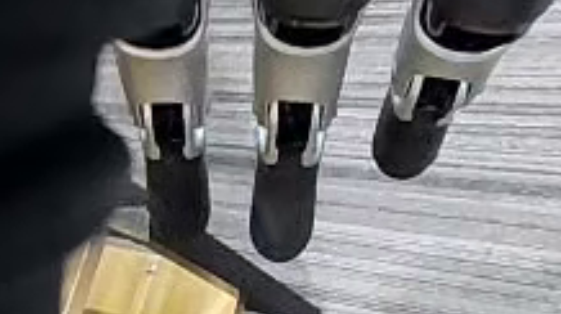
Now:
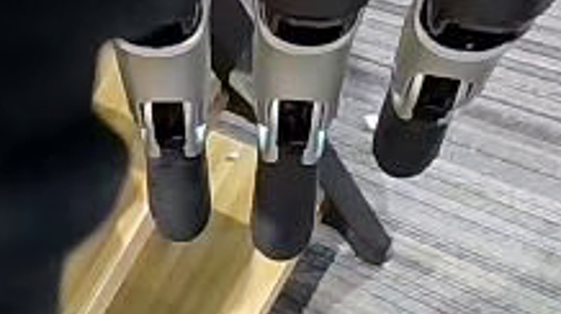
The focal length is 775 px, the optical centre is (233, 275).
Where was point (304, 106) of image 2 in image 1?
on the gripper
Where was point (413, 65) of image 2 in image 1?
on the gripper
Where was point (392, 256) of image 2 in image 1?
out of view
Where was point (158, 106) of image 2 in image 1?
on the gripper
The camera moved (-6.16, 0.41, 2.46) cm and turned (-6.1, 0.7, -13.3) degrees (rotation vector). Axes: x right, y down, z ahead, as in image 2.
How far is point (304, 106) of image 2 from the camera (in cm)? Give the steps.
Same point in image 1: it moves with the camera, so can't triangulate
Estimated depth ≈ 14.1 cm
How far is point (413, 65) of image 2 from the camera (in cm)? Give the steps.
Same point in image 1: it moves with the camera, so can't triangulate
Estimated depth ≈ 13.3 cm
